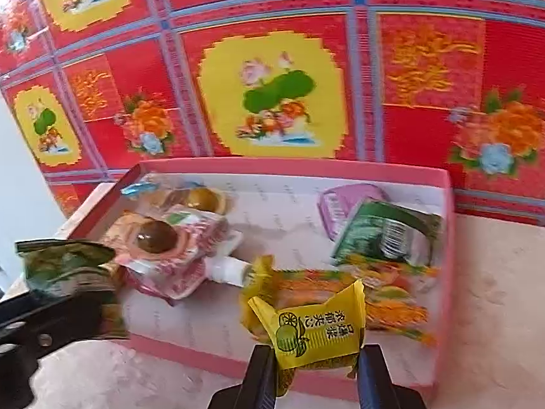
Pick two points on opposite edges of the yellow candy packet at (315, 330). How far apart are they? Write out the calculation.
True size ≈ 3.1 cm
Endpoints: (272, 344), (365, 315)
Apparent size = √((365 - 272)² + (344 - 315)²) = 97 px
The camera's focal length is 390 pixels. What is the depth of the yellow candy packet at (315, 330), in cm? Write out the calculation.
Distance from the camera = focal length × true size / apparent size = 390 × 3.1 / 97 = 12.5 cm
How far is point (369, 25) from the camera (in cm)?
21.0
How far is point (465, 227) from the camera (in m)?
0.273
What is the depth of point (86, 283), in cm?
15.5
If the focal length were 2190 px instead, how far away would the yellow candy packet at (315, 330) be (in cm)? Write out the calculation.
Distance from the camera = focal length × true size / apparent size = 2190 × 3.1 / 97 = 70.0 cm
